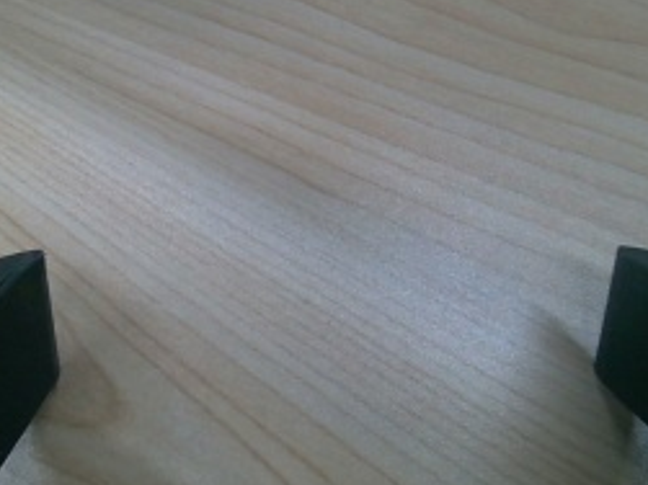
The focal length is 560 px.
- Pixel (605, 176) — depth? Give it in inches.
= 4.7
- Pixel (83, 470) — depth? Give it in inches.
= 3.4
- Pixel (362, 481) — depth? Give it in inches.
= 3.5
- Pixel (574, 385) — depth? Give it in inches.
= 3.9
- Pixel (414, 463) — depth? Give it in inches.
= 3.6
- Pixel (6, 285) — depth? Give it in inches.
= 2.7
